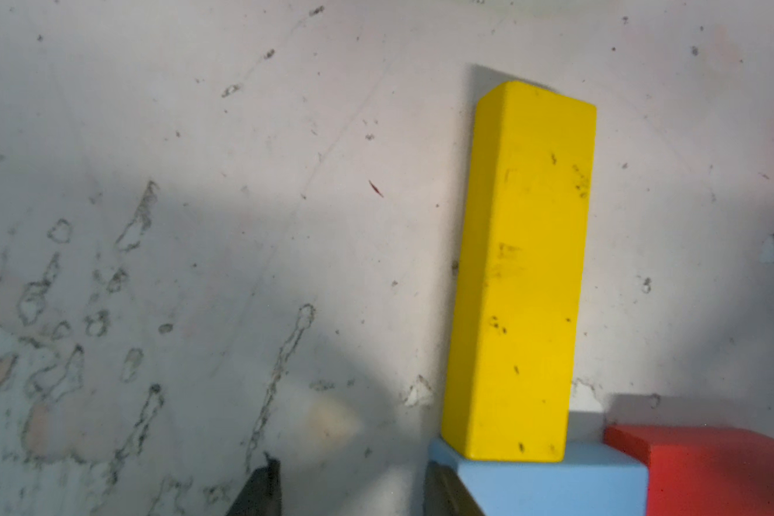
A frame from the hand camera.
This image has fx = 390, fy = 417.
**Question:** Distance and direction, both horizontal and vertical, from the gripper's aim to the light blue block at pixel 565,513?
**Answer:** Right 5.4 centimetres; down 1.6 centimetres.

**Question:** What horizontal-and-vertical displacement aligns the gripper with the long yellow block at pixel 511,365?
**Answer:** Right 3.8 centimetres; up 1.8 centimetres.

**Question:** quick check: the red block at pixel 721,471 left or right of the tool tip
**Answer:** Right.

